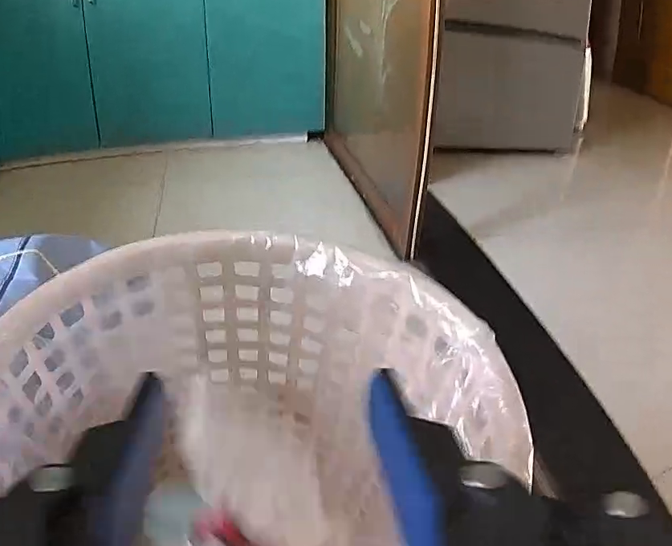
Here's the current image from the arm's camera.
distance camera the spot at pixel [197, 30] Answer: approximately 147.2 cm
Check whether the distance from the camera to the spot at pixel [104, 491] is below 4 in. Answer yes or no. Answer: yes
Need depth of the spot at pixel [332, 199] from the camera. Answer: approximately 145.0 cm
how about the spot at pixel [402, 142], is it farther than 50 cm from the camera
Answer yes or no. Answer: yes
